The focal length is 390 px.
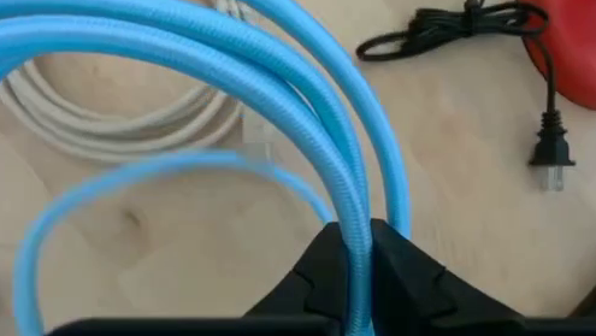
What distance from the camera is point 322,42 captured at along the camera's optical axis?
0.087m

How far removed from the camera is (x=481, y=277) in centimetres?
26.4

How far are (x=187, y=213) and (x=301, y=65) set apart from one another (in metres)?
0.164

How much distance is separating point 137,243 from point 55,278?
43mm

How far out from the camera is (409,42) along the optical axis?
261 millimetres

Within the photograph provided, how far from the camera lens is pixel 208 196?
22.8 cm

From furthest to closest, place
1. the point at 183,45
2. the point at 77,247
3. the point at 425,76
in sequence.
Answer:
1. the point at 425,76
2. the point at 77,247
3. the point at 183,45

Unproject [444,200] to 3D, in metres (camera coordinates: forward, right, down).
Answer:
(0.264, 0.102, 0.023)

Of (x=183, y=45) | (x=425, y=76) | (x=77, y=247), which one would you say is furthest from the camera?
(x=425, y=76)

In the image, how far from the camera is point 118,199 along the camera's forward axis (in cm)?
21.7

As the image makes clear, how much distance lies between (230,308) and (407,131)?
16.0 centimetres

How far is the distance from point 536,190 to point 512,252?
0.167ft

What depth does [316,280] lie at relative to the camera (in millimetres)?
70

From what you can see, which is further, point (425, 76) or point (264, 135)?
point (425, 76)

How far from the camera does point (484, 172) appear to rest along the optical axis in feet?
0.897

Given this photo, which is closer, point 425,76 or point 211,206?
point 211,206

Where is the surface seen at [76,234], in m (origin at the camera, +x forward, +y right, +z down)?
(0.211, -0.118, 0.035)

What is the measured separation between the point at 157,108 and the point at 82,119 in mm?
39

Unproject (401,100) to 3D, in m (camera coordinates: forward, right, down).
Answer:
(0.264, 0.071, -0.046)

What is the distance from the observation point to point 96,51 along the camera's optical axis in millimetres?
72

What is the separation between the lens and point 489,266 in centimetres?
26.6

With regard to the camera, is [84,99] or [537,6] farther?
[537,6]

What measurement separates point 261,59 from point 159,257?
0.172 meters
